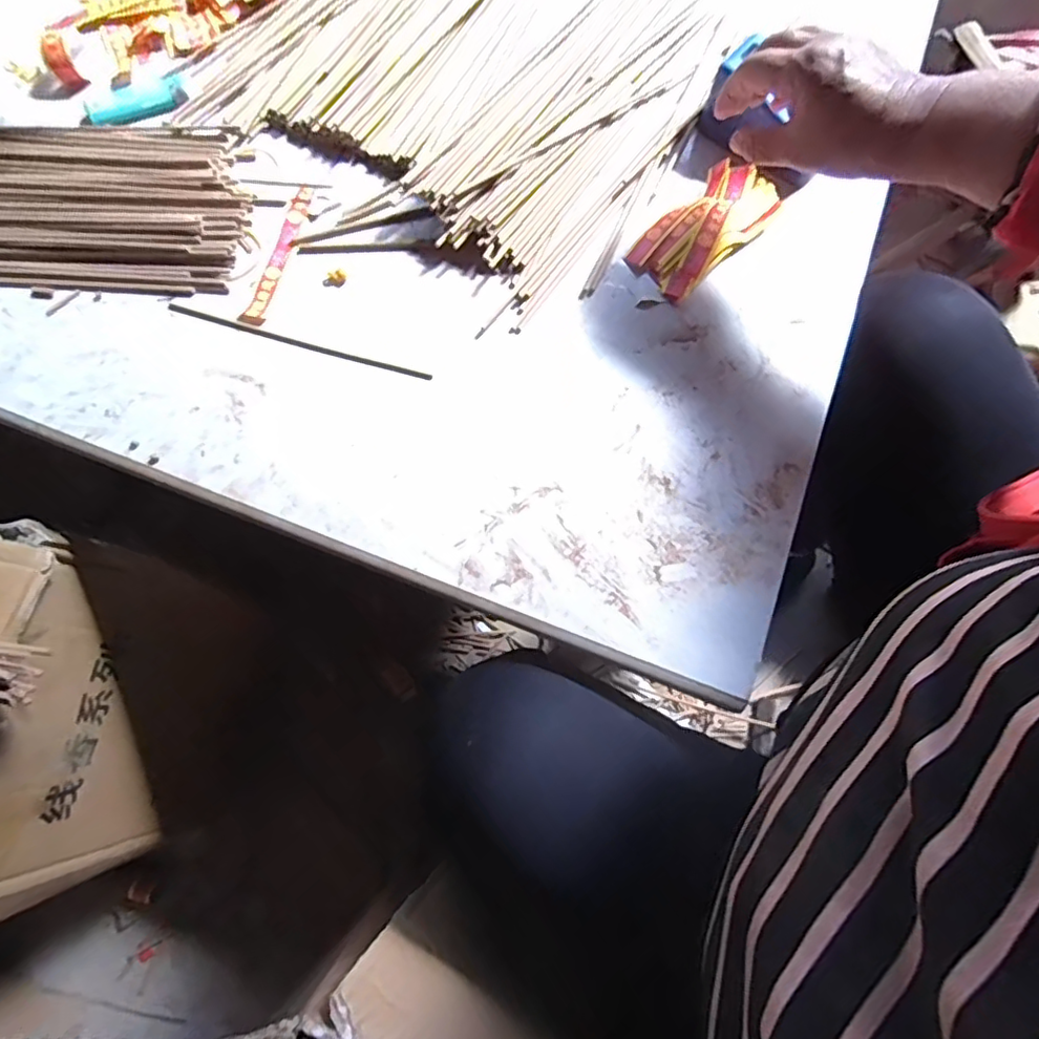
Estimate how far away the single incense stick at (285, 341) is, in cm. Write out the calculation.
Opposite edges: (167, 306), (432, 379)
Physical size: about 19.2 cm
Apparent size = sqrt((432 - 167)^2 + (379 - 306)^2) = 275 px
Focal length: about 600 px
Distance = focal length * physical size / apparent size = 600 * 19.2 / 275 = 41.9 cm
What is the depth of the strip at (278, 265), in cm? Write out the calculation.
Opposite edges: (310, 188), (248, 324)
Physical size: about 11.0 cm
Apparent size = sqrt((310 - 248)^2 + (324 - 188)^2) = 149 px
Distance = focal length * physical size / apparent size = 600 * 11.0 / 149 = 44.3 cm
